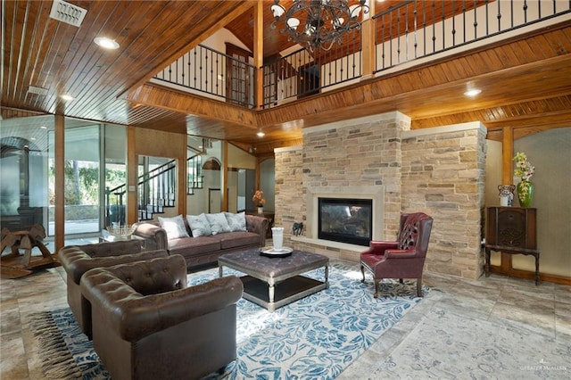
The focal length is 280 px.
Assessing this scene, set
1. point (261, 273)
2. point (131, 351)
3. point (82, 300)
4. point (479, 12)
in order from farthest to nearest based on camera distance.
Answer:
1. point (479, 12)
2. point (261, 273)
3. point (82, 300)
4. point (131, 351)

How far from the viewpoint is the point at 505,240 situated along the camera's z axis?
430 centimetres

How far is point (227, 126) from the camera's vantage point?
19.1 feet

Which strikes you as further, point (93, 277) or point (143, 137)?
point (143, 137)

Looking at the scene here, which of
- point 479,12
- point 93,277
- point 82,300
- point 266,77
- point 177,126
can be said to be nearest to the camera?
point 93,277

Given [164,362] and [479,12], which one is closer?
[164,362]

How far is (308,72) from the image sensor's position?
24.7ft

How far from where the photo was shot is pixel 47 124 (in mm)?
5215

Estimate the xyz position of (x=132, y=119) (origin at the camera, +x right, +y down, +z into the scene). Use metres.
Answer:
(-2.92, -1.35, 5.35)

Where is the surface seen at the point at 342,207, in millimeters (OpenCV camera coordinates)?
(1130, 347, 5602)

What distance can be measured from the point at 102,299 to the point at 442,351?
2715 mm

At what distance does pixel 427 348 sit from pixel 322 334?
3.06ft

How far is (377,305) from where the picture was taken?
337 cm

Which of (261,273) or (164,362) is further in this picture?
(261,273)

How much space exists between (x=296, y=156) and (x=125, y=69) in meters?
4.11

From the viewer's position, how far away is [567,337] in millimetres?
2674

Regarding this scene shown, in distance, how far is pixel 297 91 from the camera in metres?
7.28

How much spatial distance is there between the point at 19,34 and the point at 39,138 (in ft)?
11.7

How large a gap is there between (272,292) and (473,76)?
3471 millimetres

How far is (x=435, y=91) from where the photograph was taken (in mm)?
3818

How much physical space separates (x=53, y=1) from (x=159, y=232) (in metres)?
3.15

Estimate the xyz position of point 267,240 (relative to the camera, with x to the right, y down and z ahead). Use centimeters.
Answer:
(-49, 135, 752)

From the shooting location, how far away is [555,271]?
422 centimetres
